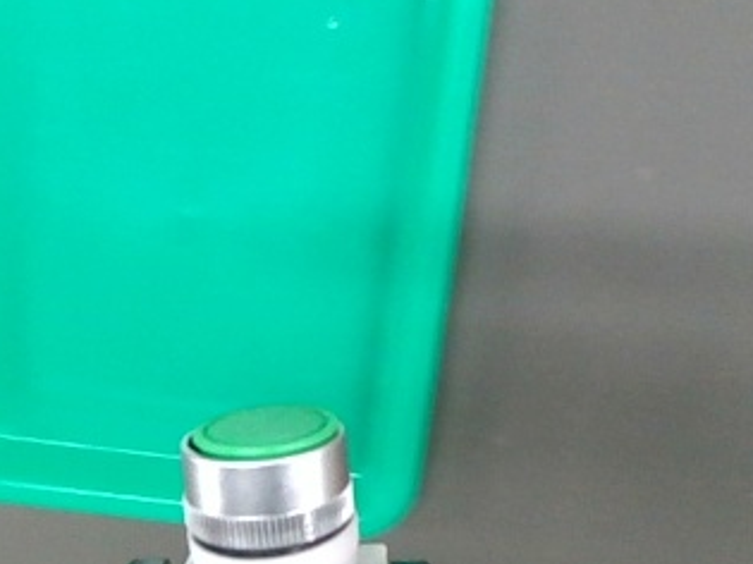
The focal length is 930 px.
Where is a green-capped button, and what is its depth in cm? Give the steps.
Pixel: (271, 431)
Opposite edges: (194, 433), (338, 433)
Apparent size = 338 - 194 = 144 px
Real size ≈ 2.4 cm
Depth = focal length · real size / apparent size = 930 · 2.4 / 144 = 15.5 cm
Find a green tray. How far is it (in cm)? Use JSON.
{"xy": [192, 65], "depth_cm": 44.6}
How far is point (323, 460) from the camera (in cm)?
14.6
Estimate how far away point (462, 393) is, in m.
0.497
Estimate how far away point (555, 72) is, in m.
0.444
